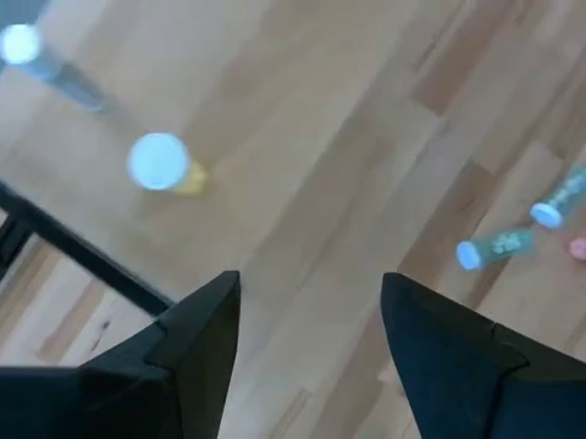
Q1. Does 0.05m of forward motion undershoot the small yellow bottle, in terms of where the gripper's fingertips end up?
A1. Yep.

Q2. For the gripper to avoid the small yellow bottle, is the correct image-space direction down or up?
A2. down

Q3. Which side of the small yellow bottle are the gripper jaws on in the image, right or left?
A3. right

